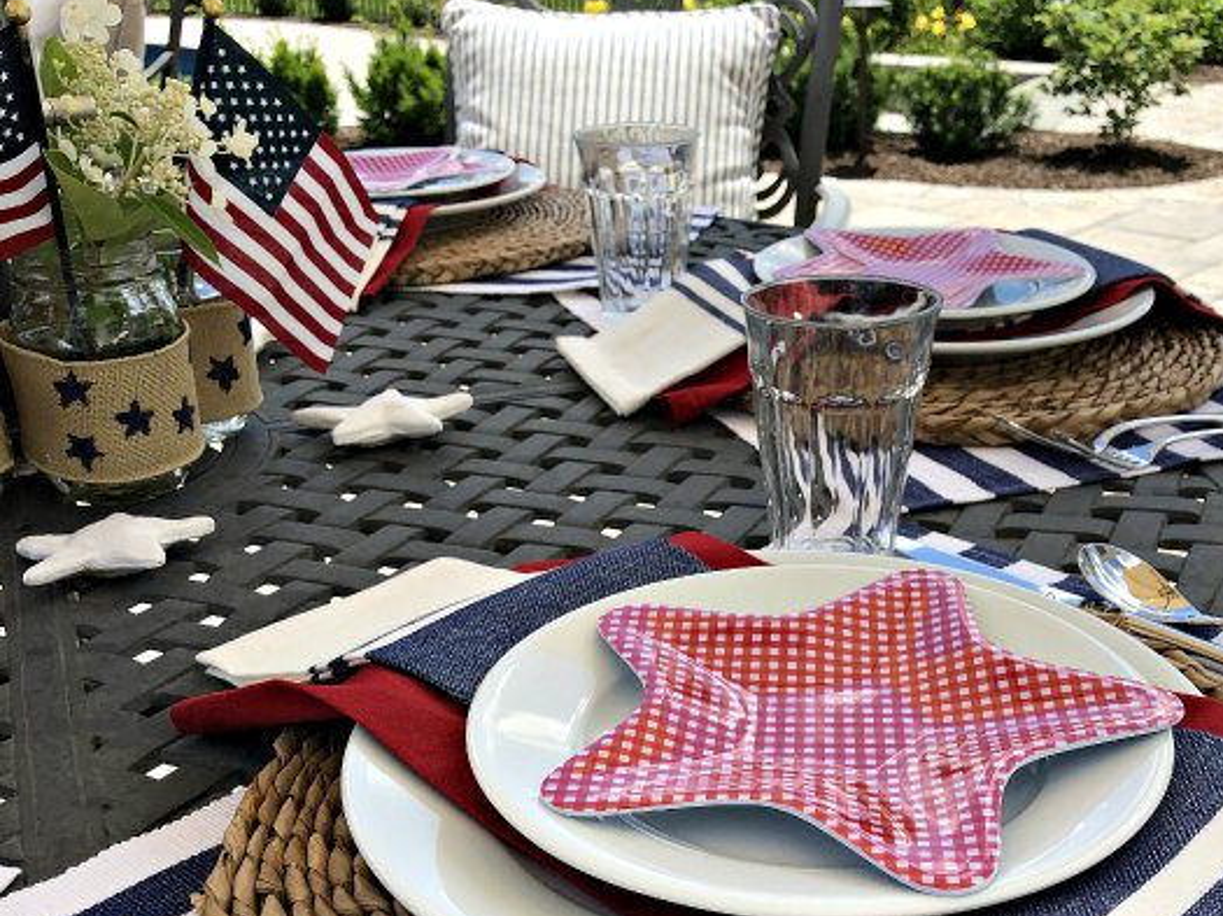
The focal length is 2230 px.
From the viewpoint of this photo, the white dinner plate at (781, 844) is 709mm away.
